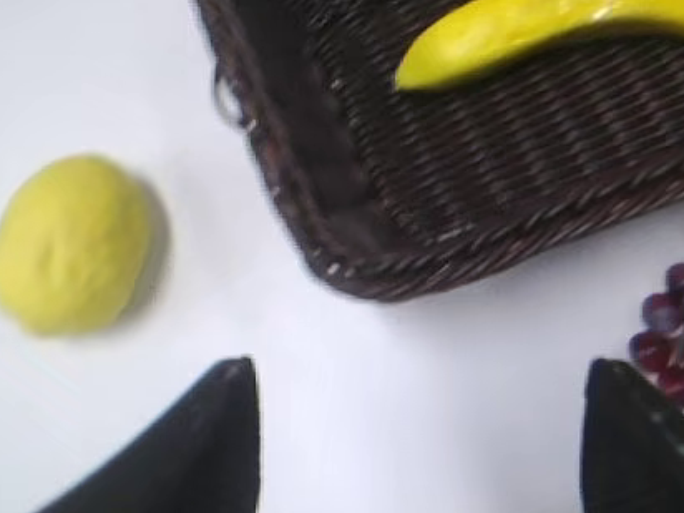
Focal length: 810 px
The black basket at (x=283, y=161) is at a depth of 33.0 centimetres.
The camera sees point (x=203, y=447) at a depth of 9.4 centimetres.
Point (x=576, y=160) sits 38.9 centimetres from the camera.
